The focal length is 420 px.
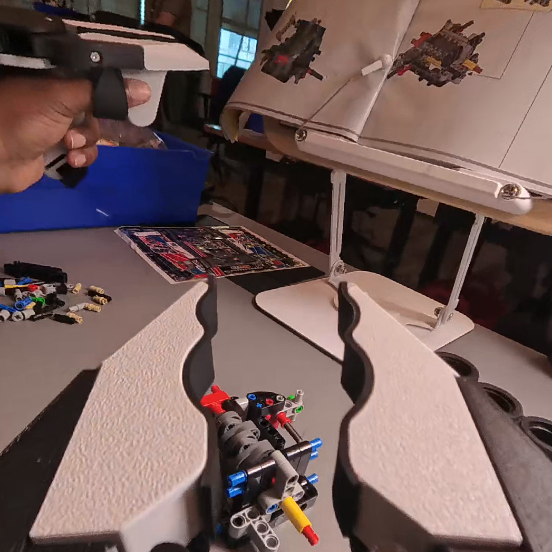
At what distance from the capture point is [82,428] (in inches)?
3.02

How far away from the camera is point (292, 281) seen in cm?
50.9

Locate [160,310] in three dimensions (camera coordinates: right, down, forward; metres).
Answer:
(-0.105, 0.037, 0.388)

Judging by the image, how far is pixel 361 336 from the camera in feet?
0.338

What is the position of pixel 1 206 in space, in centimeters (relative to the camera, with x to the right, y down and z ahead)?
(-29.3, -6.7, 47.2)

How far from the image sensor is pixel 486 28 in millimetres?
345

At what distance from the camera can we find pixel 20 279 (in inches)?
15.34

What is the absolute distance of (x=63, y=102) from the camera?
0.305 meters

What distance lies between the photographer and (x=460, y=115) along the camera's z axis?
34.1cm

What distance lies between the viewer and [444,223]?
1830mm

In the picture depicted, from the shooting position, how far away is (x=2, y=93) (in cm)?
29.3

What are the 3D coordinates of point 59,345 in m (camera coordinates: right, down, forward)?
(-0.160, 0.055, 0.313)

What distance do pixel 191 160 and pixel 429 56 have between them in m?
0.335
